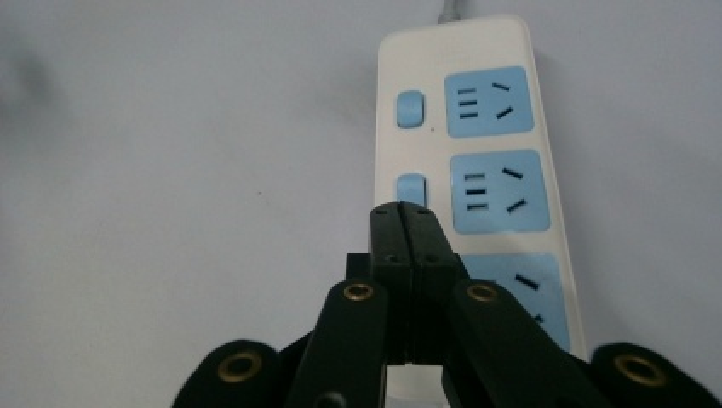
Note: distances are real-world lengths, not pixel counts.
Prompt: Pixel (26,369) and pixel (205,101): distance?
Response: 179 mm

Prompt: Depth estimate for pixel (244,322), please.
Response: 176 mm

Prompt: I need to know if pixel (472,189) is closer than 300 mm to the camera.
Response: yes

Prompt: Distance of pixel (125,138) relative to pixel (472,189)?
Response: 228 mm

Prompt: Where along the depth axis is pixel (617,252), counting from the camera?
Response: 149 mm

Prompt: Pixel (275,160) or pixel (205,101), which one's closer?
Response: pixel (275,160)

